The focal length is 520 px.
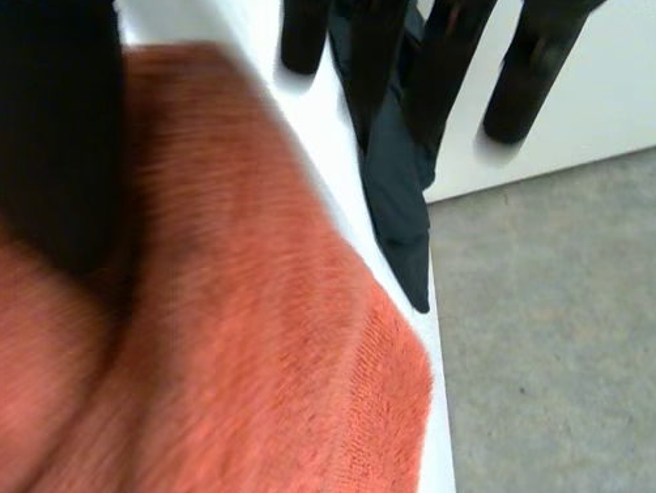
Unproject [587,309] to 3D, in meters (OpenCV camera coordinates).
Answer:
(0.354, 0.086, 0.725)

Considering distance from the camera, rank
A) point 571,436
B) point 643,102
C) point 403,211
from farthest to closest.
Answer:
point 643,102 → point 571,436 → point 403,211

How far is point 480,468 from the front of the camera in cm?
65.9

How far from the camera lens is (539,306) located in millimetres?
756

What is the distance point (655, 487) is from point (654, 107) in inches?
20.65

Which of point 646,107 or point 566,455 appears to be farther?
point 646,107

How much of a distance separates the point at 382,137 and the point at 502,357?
0.38m

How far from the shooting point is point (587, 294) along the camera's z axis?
2.417ft

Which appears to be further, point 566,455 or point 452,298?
point 452,298

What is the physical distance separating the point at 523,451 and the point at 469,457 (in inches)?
2.57

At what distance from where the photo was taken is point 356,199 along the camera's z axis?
49.3 cm

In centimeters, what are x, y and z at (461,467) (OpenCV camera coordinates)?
(17.0, 28.2, 66.8)

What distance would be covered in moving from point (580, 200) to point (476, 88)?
0.24 metres

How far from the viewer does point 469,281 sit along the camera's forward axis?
825 mm

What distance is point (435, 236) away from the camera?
90.4cm

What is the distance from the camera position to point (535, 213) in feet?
2.79

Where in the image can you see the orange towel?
(247, 392)

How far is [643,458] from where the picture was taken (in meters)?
0.60
